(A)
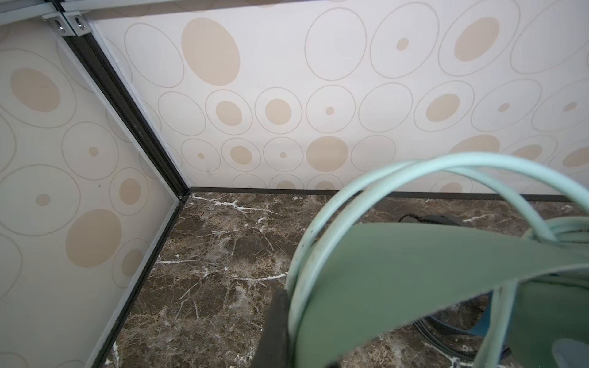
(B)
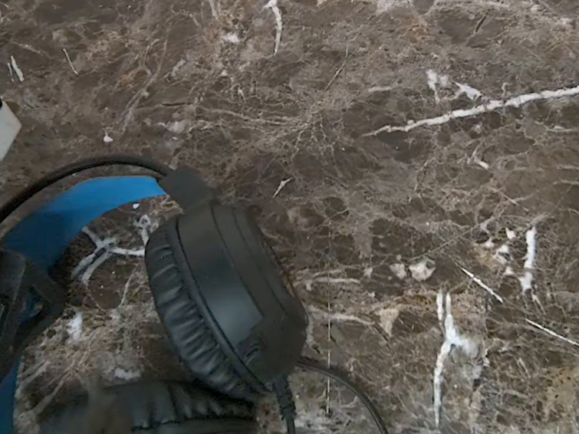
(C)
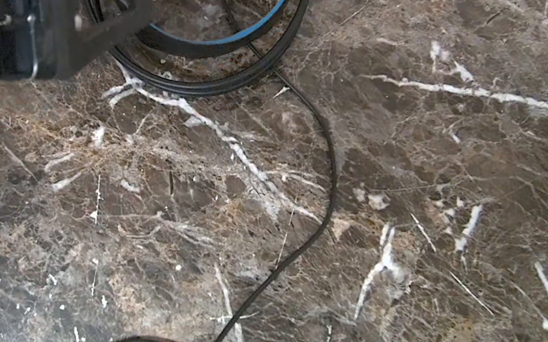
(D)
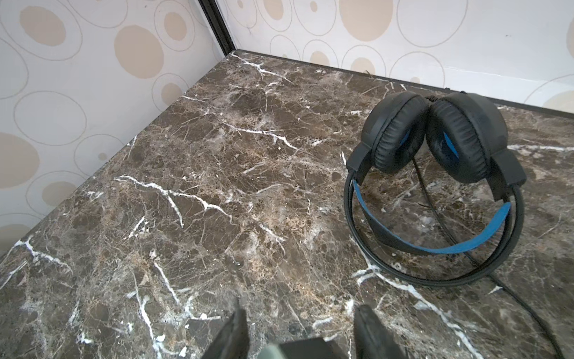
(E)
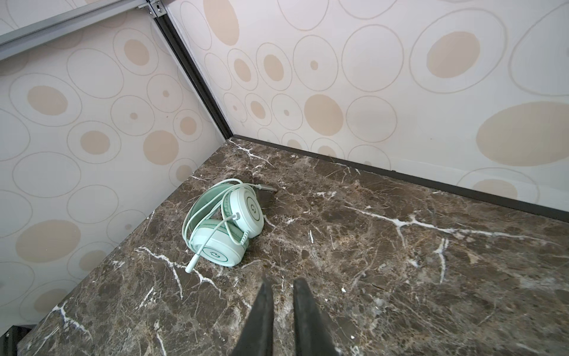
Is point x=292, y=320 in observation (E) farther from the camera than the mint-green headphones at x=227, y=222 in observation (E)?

No.

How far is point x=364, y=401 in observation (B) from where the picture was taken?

0.321m.

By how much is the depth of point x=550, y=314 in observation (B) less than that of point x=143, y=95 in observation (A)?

0.130m.

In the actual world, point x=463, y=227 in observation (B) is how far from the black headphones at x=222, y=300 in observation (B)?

0.170m.

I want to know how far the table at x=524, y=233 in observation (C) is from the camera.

0.337m.

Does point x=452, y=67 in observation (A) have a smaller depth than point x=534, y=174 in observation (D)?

No.

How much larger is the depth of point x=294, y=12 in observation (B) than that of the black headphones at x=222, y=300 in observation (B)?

0.152m.

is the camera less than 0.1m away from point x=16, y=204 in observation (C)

No.

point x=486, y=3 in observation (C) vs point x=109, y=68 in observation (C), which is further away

Point x=486, y=3 in observation (C).

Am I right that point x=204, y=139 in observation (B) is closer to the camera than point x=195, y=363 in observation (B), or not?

No.

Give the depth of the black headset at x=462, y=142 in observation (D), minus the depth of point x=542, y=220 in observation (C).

-0.102m.

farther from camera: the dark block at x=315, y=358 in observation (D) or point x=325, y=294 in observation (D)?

Point x=325, y=294 in observation (D).

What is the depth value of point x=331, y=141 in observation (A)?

0.491m.

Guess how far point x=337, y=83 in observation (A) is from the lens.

0.397m.

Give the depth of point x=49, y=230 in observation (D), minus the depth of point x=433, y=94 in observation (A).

0.086m.

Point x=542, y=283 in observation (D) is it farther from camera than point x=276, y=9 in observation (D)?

No.

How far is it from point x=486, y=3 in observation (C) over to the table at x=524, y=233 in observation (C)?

0.187m.

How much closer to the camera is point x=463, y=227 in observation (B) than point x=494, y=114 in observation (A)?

0.073m.

